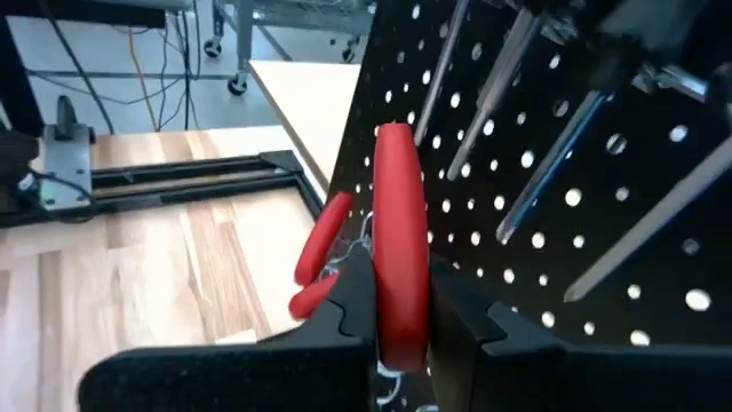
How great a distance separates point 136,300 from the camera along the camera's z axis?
413mm

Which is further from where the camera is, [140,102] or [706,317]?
[140,102]

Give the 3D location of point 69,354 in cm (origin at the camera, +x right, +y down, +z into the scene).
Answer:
(-29.5, 14.3, 35.8)

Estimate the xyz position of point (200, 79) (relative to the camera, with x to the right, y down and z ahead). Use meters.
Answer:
(-1.076, -0.813, 2.332)

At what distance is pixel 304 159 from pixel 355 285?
64.2cm

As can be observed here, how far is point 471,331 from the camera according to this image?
0.06 metres

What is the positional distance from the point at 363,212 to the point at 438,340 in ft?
0.65

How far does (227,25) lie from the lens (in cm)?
258.4

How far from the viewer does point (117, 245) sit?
457 mm

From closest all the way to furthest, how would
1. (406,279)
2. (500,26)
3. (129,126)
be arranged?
(406,279) → (500,26) → (129,126)

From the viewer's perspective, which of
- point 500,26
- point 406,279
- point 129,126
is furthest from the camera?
point 129,126

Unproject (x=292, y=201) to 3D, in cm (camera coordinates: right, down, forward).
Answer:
(-12.6, -0.9, 59.7)

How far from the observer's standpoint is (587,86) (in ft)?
0.45

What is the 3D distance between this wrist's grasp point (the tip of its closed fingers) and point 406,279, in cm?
2.2

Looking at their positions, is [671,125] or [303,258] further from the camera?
[303,258]

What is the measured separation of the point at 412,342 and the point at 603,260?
98 mm

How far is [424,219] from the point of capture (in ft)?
0.33

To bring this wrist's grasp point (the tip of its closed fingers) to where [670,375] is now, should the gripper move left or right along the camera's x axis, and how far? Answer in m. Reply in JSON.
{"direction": "right", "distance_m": 0.018}

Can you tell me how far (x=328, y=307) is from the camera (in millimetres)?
71

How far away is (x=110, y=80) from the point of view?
81.91 inches

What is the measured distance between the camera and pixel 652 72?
4.47 inches

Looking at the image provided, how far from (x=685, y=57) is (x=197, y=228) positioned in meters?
0.53

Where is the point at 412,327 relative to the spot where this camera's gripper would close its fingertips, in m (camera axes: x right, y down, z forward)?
(-0.001, 0.009, -0.025)

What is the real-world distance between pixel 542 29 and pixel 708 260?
9.7 centimetres

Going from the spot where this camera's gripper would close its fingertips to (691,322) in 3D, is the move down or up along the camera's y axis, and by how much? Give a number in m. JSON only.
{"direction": "down", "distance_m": 0.020}

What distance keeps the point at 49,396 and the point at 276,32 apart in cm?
304.4

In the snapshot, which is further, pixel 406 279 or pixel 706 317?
pixel 706 317
